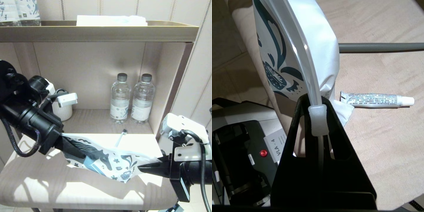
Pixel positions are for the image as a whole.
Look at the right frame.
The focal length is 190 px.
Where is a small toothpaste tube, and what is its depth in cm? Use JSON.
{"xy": [375, 100], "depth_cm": 19.6}
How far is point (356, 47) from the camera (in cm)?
21.5
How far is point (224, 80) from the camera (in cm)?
114.5
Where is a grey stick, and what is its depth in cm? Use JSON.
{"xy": [401, 46], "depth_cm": 21.3}
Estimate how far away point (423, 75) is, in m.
0.21
